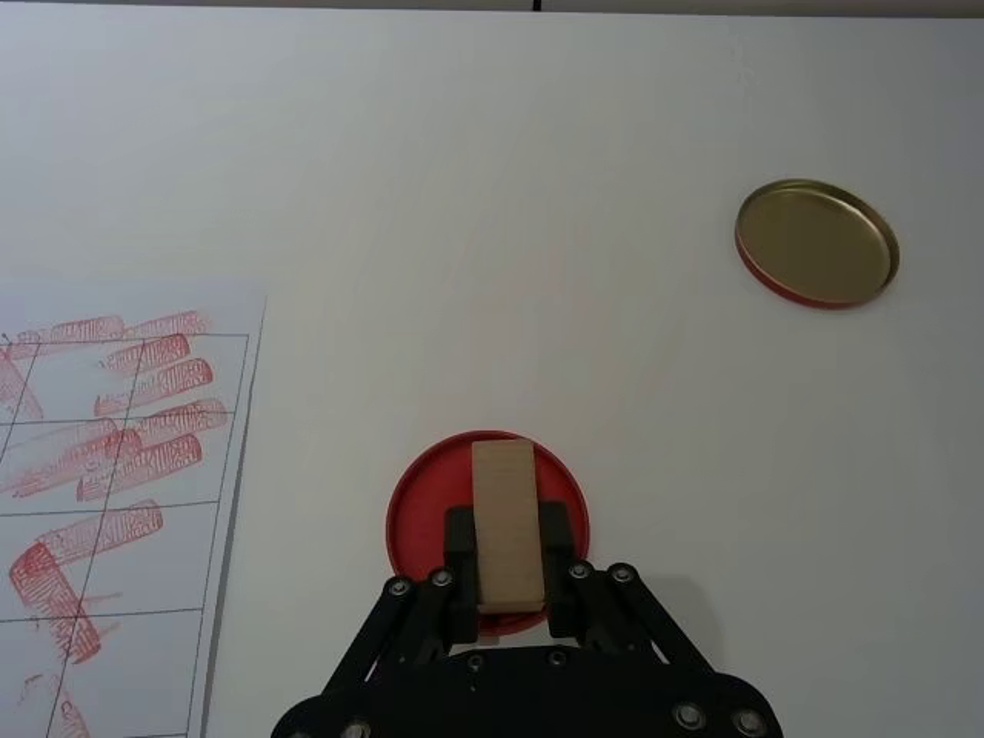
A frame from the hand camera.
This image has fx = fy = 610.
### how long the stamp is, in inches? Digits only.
1.8

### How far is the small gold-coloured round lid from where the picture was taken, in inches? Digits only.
9.9

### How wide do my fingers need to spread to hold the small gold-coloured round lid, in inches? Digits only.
2.7

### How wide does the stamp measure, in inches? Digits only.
0.7

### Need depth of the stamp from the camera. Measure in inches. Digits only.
6.3

